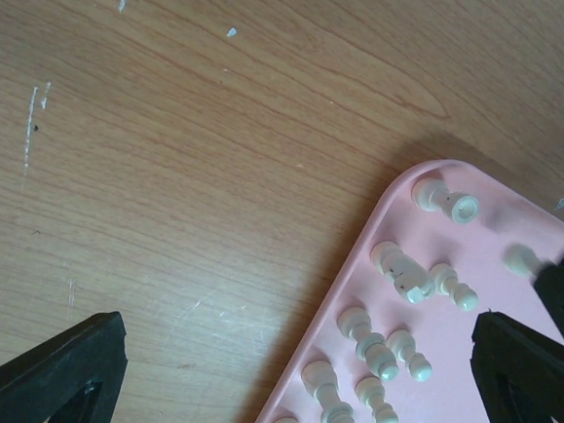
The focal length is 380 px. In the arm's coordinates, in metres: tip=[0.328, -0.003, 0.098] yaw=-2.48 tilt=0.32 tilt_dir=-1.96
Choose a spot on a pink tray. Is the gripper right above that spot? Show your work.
Pink tray: at (446, 402)
Spot straight below the gripper: (247, 224)
Offset right in the image ≈ 0.122 m
Offset up in the image ≈ -0.132 m
Image right, in the arm's axes = (cos(yaw), sin(yaw)) = (cos(-2.48), sin(-2.48)) = (-0.789, -0.614)
Image up, in the arm's axes = (-sin(yaw), cos(yaw)) = (0.614, -0.789)
Move = offset right × image right + offset up × image up = 0.122 × (-0.789, -0.614) + (-0.132) × (0.614, -0.789) = (-0.177, 0.029) m
New position = tip + move = (0.328, -0.003) + (-0.177, 0.029) = (0.151, 0.026) m
Distance to move = √((-0.177)² + 0.029²) = 0.179 m
Lined up (within 0.02 m)? 0.179 ≥ 0.02, so no
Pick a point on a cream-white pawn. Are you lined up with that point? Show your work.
Cream-white pawn: at (400, 340)
Spot straight below the gripper: (247, 224)
Offset right in the image ≈ 0.080 m
Offset up in the image ≈ -0.073 m
Image right, in the arm's axes = (cos(yaw), sin(yaw)) = (cos(-2.48), sin(-2.48)) = (-0.789, -0.614)
Image up, in the arm's axes = (-sin(yaw), cos(yaw)) = (0.614, -0.789)
Move = offset right × image right + offset up × image up = 0.080 × (-0.789, -0.614) + (-0.073) × (0.614, -0.789) = (-0.108, 0.008) m
New position = tip + move = (0.328, -0.003) + (-0.108, 0.008) = (0.220, 0.005) m
Distance to move = √((-0.108)² + 0.008²) = 0.108 m
Lined up (within 0.02 m)? 0.108 ≥ 0.02, so no
